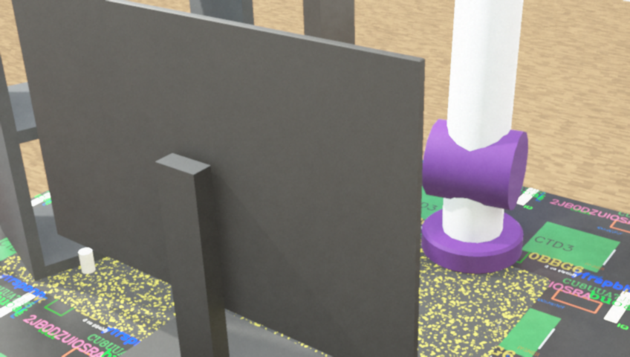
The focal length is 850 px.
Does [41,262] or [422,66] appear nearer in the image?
[422,66]

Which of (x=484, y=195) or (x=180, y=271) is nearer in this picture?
(x=180, y=271)

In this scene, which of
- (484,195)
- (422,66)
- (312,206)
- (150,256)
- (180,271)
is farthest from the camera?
(484,195)

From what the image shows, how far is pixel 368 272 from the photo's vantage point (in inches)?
30.95

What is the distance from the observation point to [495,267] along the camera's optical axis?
1.167 metres

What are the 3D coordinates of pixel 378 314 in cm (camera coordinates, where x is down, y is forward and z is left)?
(12.9, 80.0, -6.0)

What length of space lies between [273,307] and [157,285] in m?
0.331

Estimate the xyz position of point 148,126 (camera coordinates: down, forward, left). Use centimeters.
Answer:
(-5.6, 90.2, 17.7)

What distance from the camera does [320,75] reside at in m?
0.730

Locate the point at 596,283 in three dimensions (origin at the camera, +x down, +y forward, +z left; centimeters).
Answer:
(14.2, 114.2, -38.0)

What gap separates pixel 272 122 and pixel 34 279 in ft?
1.879

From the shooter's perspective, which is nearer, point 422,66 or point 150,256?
point 422,66

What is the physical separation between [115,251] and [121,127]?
182mm

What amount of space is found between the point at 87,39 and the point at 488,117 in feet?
1.682

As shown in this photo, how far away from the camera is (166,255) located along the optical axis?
38.39 inches

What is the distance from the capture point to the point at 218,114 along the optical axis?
82.9 centimetres

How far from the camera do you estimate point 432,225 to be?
1.225 meters

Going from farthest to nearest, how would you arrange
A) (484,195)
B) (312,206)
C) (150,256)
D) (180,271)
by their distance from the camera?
(484,195), (150,256), (180,271), (312,206)

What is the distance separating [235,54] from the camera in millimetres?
783

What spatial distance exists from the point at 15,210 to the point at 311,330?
0.519 metres

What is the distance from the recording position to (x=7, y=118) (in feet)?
3.573

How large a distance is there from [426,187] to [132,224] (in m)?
0.407

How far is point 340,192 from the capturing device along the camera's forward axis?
76.9 centimetres
